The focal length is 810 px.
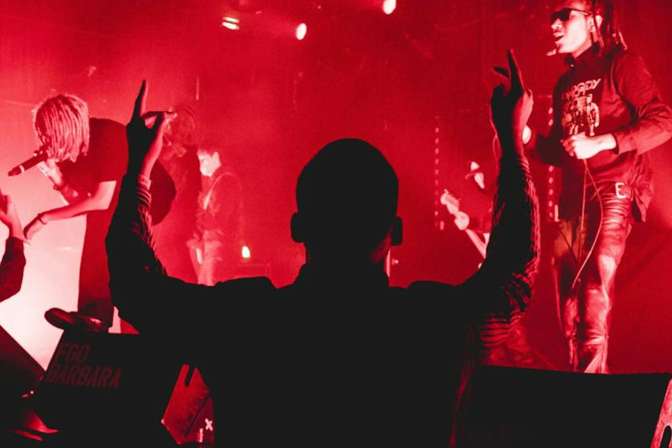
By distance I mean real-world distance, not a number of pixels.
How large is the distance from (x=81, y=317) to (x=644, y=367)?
5201 millimetres

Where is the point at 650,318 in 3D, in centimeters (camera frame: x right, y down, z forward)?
(276, 84, 730)

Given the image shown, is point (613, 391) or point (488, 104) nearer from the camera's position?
point (613, 391)

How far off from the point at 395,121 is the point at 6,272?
6805 mm

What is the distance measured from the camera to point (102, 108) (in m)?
9.85

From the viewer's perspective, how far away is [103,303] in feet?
13.8

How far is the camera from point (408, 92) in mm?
9726

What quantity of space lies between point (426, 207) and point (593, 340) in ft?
16.2

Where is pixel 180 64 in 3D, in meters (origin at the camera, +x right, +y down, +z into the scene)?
(-2.04, -2.09, 10.47)

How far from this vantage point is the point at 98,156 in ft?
14.5

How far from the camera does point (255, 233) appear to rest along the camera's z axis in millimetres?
11020

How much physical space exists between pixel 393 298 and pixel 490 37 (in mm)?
7981

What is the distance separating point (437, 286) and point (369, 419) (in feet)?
0.88

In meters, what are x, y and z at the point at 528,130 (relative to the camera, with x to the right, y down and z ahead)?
(1.77, -0.86, 7.60)

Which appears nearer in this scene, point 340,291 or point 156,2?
point 340,291

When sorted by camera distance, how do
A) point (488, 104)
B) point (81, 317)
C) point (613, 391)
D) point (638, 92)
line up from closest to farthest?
point (613, 391) < point (81, 317) < point (638, 92) < point (488, 104)

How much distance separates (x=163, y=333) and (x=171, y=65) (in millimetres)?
9399

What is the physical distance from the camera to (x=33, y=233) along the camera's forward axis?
13.2 feet

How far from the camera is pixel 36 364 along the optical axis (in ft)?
13.4

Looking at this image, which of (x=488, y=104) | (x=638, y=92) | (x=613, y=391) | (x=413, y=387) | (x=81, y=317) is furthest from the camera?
(x=488, y=104)

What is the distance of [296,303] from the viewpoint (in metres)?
1.40

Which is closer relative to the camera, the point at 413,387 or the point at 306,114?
the point at 413,387

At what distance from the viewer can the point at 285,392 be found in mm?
1382
